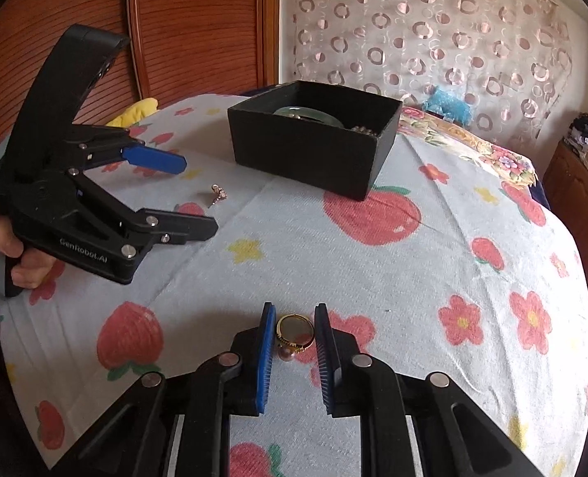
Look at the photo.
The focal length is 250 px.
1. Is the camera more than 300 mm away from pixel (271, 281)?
no
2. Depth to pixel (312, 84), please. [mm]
about 257 mm
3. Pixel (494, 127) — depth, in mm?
about 1326 mm
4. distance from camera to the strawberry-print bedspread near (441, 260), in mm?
about 156 mm
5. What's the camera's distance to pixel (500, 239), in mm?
about 170 mm
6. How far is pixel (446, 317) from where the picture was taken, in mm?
about 127 mm
